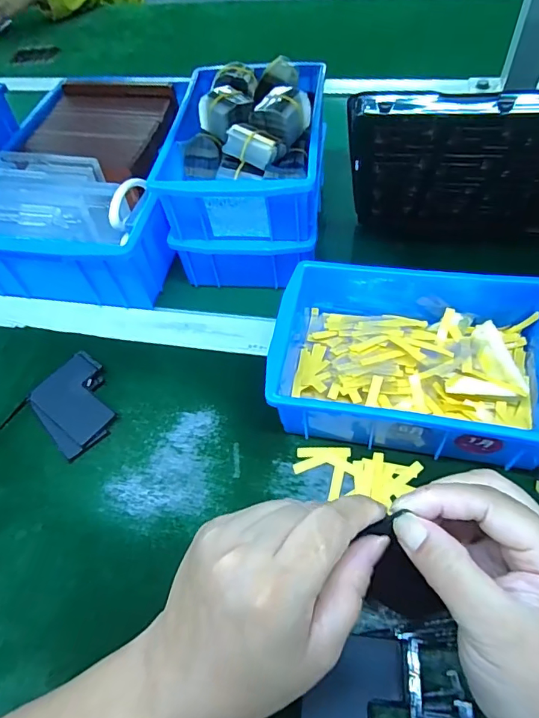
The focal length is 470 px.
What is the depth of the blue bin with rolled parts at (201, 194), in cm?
43.1
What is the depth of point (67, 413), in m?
0.390
